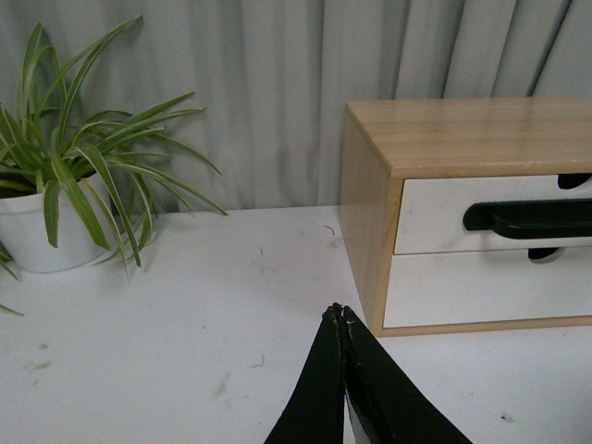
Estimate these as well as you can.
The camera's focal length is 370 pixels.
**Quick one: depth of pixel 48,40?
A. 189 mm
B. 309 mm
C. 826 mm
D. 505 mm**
D.

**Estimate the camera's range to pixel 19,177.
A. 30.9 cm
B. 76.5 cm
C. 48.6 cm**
C.

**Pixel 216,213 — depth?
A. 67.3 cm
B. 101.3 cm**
A.

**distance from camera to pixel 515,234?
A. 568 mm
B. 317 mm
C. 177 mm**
B.

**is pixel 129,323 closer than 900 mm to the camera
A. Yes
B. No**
A.

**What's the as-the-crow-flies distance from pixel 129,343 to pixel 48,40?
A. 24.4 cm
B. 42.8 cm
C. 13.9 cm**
B.

